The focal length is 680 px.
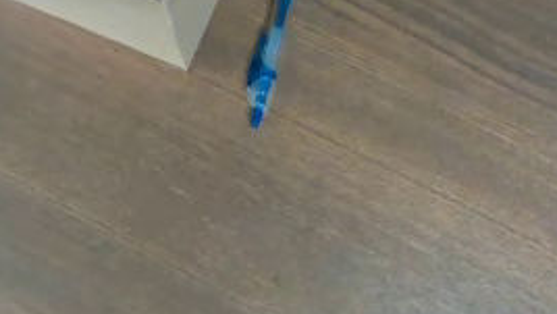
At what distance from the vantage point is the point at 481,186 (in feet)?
1.27

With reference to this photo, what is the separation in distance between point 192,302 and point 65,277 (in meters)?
0.07

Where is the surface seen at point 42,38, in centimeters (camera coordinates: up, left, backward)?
(6.9, 13.8, -39.0)

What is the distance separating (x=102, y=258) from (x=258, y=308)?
0.09 m

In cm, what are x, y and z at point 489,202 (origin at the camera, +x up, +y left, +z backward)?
(-2.6, -11.7, -38.5)

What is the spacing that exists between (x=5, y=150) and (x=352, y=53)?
8.14 inches

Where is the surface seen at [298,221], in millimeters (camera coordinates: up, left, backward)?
(-37, -10, -379)

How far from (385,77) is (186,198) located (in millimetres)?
132

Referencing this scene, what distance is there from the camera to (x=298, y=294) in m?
0.37

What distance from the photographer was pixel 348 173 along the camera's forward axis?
38.4 centimetres

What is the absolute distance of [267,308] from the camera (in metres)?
0.37

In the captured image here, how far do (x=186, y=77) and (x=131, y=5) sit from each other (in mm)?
83

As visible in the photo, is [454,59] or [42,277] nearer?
[42,277]

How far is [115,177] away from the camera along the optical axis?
1.244 ft

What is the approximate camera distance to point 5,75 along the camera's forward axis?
386 millimetres

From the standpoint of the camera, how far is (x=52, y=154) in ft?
1.25

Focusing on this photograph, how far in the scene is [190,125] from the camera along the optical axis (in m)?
0.39

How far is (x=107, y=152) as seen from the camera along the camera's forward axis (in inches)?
15.00

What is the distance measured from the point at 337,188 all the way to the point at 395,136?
44 millimetres
